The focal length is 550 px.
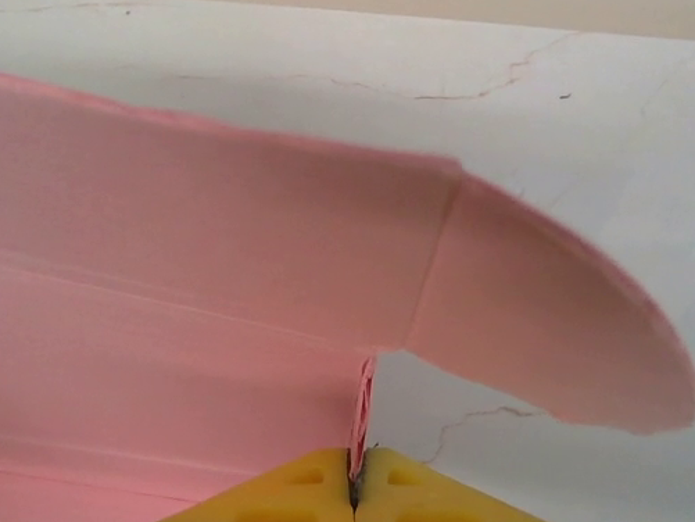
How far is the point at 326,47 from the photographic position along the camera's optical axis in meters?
0.321

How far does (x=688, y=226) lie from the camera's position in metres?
0.245

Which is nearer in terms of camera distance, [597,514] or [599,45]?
[597,514]

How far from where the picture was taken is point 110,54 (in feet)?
1.081

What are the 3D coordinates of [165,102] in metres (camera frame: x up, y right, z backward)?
(0.088, -0.101, -0.305)

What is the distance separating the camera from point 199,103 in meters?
0.304

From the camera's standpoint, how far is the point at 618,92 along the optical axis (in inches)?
11.41

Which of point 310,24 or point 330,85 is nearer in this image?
point 330,85

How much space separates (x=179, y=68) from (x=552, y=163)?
21.4 cm

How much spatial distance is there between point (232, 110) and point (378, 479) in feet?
0.845

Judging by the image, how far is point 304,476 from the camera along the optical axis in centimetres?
7.9

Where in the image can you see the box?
(157, 313)

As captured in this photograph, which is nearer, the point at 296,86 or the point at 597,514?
the point at 597,514

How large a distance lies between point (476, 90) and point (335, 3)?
0.368 feet

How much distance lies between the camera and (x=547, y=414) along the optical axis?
20.5cm

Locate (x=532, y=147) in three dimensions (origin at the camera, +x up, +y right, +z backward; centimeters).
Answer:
(5.6, 9.2, -27.4)

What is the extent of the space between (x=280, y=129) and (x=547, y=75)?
0.147 m

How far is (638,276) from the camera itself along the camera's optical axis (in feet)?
0.767
